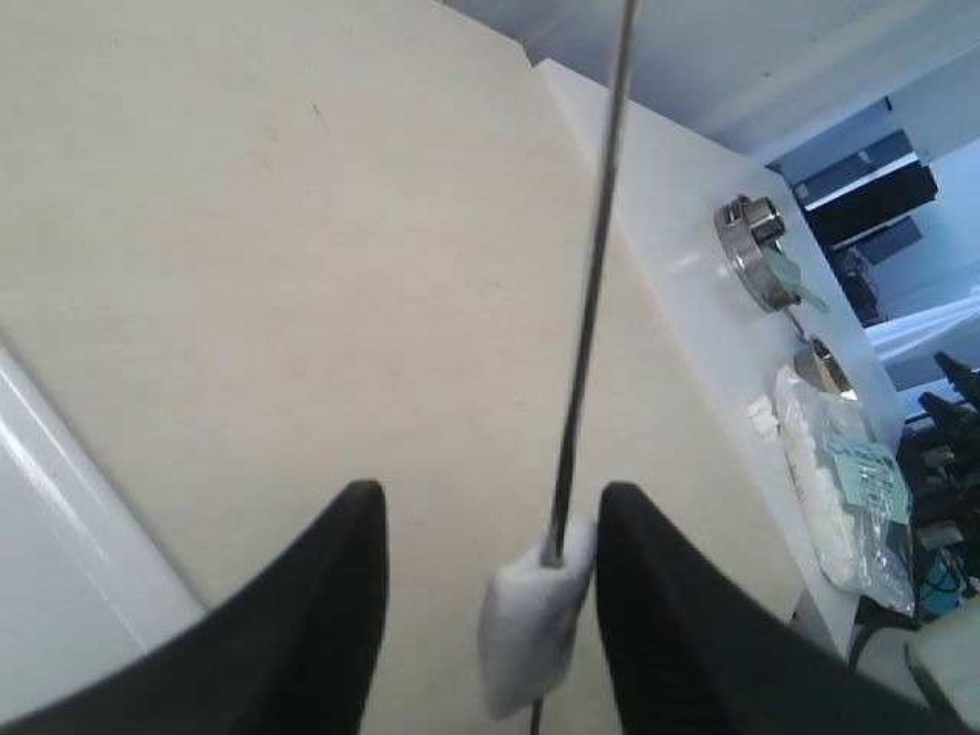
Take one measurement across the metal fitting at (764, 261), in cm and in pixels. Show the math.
Real span ≈ 19.5 cm
Endpoints: (737, 198), (784, 307)
Apparent span = √((784 - 737)² + (307 - 198)²) = 119 px
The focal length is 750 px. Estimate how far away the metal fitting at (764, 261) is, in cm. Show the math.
Distance = focal length · real span / apparent span = 750 · 19.5 / 119 = 122.9 cm
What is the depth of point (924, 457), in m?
1.747
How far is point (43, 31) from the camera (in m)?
0.354
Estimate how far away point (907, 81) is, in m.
1.978
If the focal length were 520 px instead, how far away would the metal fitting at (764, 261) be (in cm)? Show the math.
Distance = focal length · real span / apparent span = 520 · 19.5 / 119 = 85.2 cm
